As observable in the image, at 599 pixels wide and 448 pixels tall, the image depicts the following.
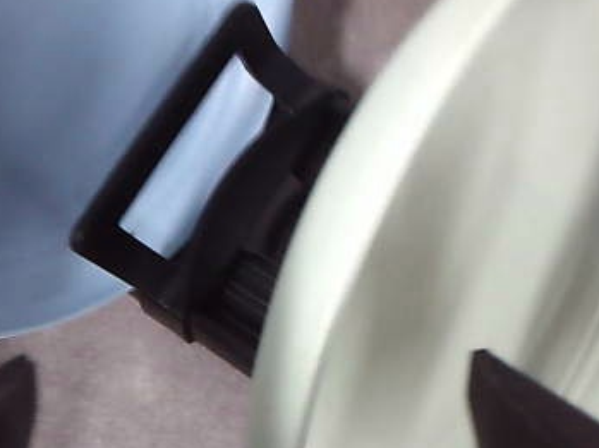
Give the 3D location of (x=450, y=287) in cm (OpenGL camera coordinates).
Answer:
(3.4, -1.4, -17.6)

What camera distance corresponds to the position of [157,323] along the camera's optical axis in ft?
1.03

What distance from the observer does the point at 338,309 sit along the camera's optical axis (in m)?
0.11

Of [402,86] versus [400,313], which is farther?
[400,313]

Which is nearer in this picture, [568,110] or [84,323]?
[568,110]

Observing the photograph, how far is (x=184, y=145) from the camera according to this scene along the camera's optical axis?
304 millimetres

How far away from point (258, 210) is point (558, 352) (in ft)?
0.40

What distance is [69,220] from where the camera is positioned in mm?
284

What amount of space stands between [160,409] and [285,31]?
155mm

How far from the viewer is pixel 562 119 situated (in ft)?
0.63

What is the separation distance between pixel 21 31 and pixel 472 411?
193 mm

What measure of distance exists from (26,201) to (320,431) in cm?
17.1

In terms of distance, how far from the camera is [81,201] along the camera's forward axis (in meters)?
0.28

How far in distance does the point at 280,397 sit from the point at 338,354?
0.03 meters

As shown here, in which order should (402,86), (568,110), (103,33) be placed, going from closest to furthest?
(402,86)
(568,110)
(103,33)

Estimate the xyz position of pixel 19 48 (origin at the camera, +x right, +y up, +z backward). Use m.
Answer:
(-0.093, 0.058, -0.250)

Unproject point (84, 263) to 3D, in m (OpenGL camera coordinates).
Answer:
(-0.080, -0.015, -0.285)

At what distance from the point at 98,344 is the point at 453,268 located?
0.19 meters

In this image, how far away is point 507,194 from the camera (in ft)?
0.61

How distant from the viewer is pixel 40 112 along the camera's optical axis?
0.869 feet

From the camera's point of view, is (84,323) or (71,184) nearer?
(71,184)

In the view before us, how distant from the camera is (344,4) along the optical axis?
340mm

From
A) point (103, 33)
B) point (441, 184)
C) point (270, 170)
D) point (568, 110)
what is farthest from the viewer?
point (270, 170)
